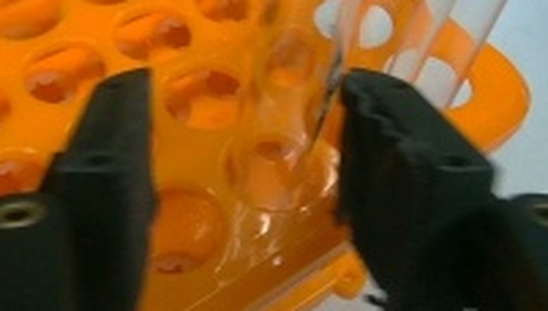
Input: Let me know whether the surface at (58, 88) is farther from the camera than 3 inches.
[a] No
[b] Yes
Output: b
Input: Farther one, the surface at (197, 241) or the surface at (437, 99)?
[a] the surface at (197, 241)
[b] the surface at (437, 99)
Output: b
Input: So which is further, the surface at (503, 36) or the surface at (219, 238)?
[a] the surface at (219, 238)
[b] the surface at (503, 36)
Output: b
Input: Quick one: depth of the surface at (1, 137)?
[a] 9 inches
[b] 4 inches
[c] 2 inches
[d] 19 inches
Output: b
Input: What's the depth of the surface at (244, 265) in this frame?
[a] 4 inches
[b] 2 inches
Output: a
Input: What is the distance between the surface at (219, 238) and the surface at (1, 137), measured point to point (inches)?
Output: 2 inches
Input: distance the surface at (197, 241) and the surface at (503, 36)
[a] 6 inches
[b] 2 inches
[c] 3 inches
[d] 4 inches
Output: a
